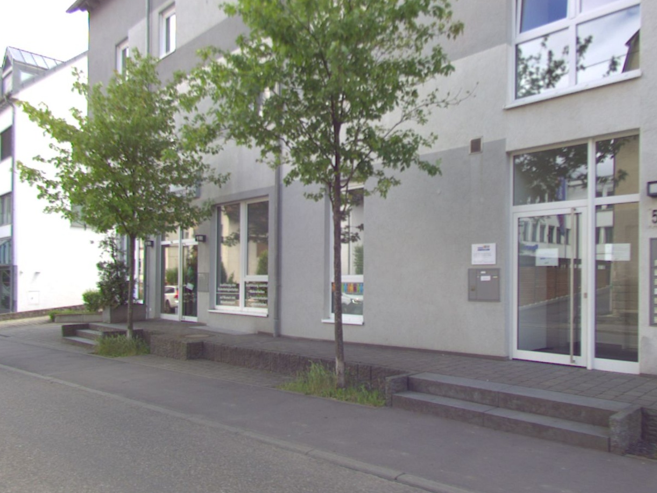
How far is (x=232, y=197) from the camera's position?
42.4 ft

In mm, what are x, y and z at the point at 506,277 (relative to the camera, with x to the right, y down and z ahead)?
(2570, 437, 7671)

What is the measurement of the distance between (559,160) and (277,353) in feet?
18.3

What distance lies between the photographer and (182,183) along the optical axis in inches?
480

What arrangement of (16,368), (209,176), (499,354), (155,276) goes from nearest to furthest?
(499,354) → (16,368) → (209,176) → (155,276)

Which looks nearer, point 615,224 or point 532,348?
point 532,348

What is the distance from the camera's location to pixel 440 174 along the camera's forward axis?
746 centimetres

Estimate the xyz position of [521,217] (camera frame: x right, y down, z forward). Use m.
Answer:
(2.81, -0.40, 7.74)

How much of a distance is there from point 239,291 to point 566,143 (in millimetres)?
8142

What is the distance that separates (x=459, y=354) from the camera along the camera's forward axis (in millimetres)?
8149

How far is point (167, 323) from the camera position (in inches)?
574

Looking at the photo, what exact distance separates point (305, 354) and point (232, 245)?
7.69 m

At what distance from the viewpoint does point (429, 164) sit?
8774 millimetres

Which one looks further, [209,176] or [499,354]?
[209,176]

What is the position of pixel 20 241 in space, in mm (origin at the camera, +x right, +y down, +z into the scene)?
(-14675, -180, 26175)

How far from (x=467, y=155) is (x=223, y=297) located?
7835 mm

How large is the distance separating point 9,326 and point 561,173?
20.0 m

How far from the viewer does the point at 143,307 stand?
15.1m

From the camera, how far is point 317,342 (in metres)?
10.3

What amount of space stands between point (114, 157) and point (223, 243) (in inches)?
139

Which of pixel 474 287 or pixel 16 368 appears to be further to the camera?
pixel 16 368

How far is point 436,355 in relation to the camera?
837 cm

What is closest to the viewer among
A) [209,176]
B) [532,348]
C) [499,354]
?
[499,354]
